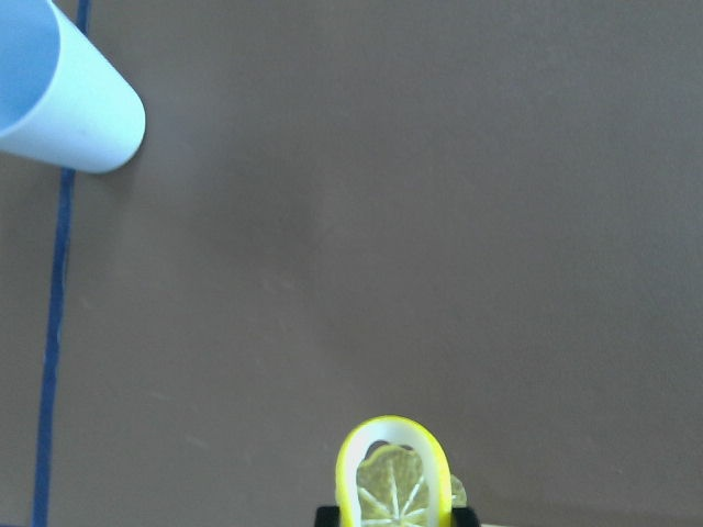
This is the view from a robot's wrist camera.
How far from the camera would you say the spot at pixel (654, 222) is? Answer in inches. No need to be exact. 10 inches.
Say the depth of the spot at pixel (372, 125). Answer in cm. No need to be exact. 28 centimetres.
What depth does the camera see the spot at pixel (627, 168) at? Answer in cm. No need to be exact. 25 centimetres.
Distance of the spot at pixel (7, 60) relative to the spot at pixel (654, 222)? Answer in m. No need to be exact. 0.34 metres.
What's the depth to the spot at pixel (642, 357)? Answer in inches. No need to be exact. 10 inches.
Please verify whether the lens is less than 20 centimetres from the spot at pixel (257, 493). No.
